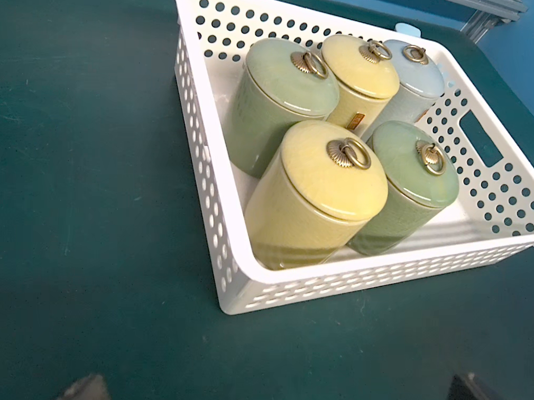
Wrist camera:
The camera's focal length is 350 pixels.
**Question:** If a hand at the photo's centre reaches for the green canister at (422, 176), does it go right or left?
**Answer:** right

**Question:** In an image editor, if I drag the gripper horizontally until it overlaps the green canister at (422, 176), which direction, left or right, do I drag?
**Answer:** right

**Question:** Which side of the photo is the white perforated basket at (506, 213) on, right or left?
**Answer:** right

